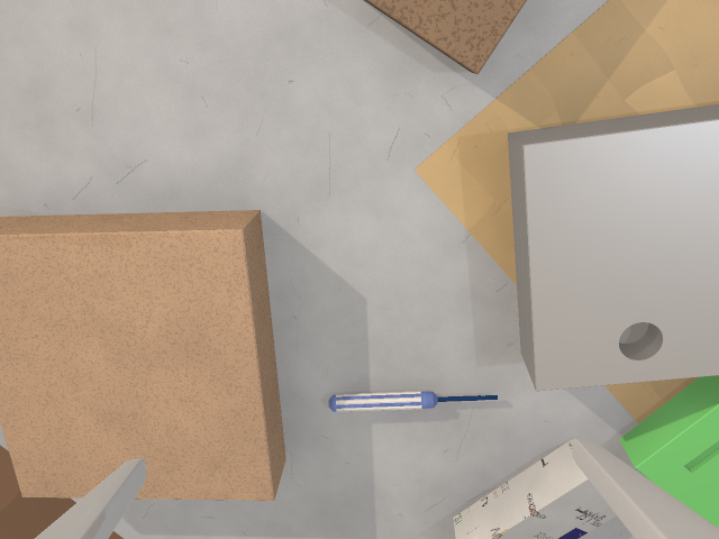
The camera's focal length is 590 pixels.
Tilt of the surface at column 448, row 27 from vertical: 90°
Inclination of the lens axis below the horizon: 69°
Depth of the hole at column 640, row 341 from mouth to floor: 1.9 cm
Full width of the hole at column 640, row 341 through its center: 2.2 cm
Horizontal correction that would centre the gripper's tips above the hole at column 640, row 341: 14.9 cm
